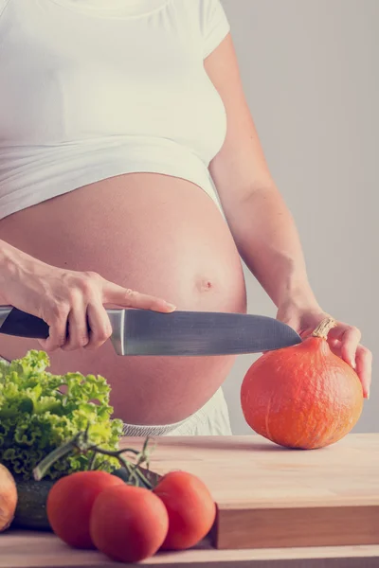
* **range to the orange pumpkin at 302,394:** 1.5 meters.
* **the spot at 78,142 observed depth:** 1.8 meters.
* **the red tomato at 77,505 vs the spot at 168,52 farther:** The spot at 168,52.
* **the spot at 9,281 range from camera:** 1.5 meters.
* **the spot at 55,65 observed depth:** 1.8 meters.
